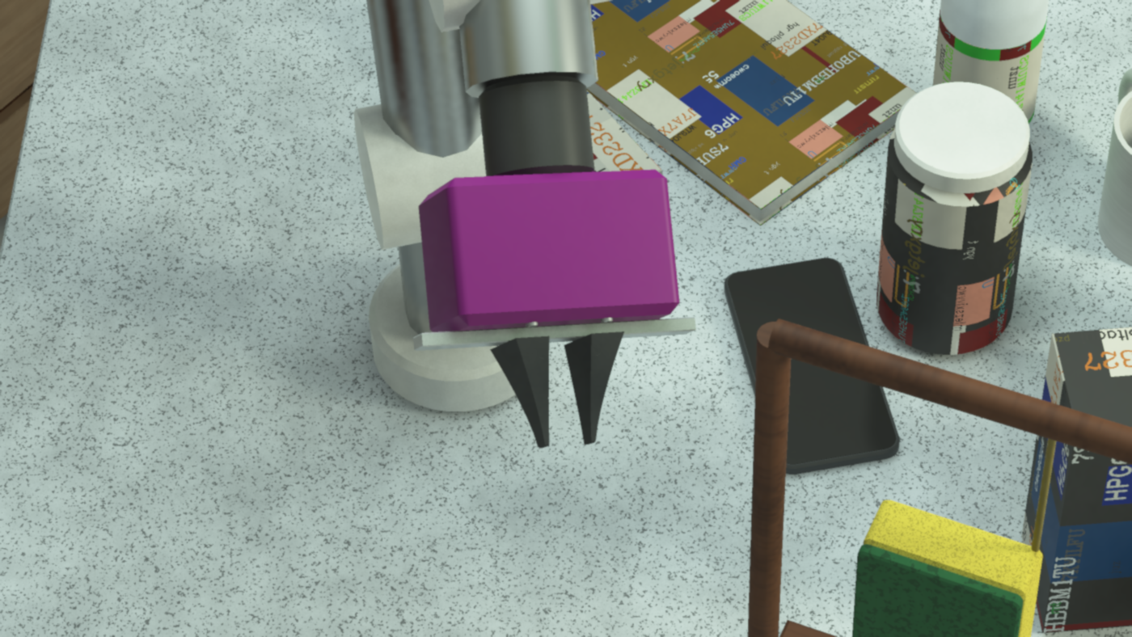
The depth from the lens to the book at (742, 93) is 1.79 metres.
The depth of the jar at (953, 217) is 1.58 metres.
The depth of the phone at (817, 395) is 1.65 metres.
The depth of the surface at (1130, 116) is 1.70 metres.
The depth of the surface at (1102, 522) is 1.48 metres.
